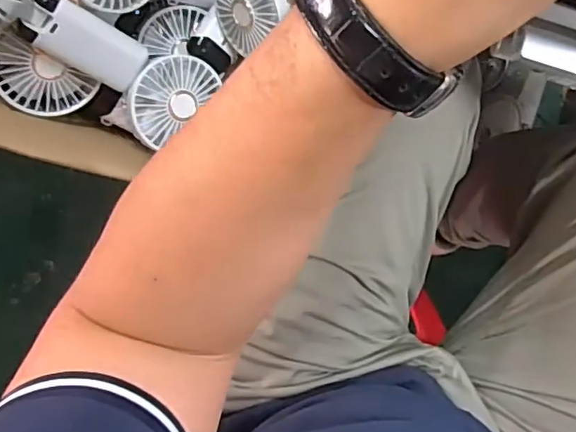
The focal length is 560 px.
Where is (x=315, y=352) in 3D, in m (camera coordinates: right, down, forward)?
(0.023, 0.105, 0.466)

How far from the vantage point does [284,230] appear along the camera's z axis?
22.4 centimetres

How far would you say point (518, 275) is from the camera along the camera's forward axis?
1.649ft

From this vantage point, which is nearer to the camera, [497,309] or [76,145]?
[76,145]

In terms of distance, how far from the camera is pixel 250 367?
467 millimetres

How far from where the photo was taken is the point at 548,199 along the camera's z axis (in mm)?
497

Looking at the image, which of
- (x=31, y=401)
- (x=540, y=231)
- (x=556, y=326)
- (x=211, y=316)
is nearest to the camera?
(x=31, y=401)

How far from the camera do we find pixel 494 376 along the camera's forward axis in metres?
0.494

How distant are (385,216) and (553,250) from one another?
0.150m

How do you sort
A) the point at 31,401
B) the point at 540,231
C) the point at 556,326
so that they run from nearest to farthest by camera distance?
the point at 31,401, the point at 556,326, the point at 540,231

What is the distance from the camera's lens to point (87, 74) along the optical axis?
46.4cm

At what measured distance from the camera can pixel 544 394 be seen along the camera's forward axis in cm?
46.0

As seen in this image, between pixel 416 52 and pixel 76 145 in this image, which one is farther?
pixel 76 145

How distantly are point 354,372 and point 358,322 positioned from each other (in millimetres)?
43

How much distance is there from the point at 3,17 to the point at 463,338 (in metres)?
0.477

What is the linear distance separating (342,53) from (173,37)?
1.292ft

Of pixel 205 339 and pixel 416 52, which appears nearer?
pixel 416 52

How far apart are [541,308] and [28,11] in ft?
1.537

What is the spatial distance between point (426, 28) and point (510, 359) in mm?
400

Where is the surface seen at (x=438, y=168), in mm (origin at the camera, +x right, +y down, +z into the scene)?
(128, -41, 463)

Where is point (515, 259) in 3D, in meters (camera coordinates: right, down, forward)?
(0.211, 0.037, 0.518)

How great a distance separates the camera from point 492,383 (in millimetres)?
493

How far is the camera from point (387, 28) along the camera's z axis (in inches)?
6.20
